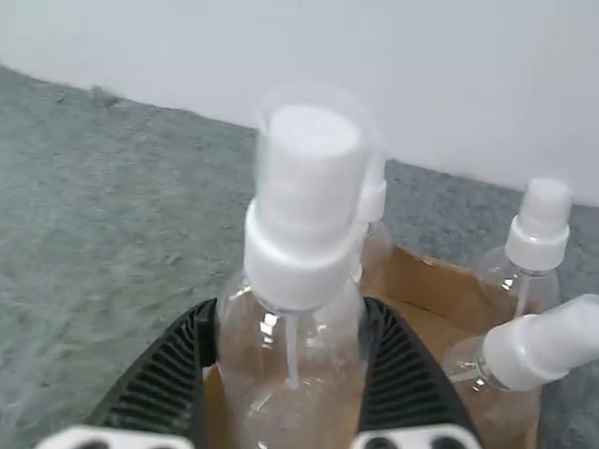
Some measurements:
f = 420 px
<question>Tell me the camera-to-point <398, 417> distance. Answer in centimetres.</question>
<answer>8.3</answer>
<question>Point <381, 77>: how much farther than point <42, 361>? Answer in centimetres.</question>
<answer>11.6</answer>
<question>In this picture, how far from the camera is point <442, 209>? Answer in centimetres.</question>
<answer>36.7</answer>
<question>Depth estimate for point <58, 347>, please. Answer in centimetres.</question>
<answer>27.0</answer>
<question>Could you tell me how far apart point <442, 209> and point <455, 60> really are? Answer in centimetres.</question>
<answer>12.5</answer>
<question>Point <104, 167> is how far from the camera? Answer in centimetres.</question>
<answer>38.1</answer>
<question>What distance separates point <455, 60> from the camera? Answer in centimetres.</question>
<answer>35.6</answer>
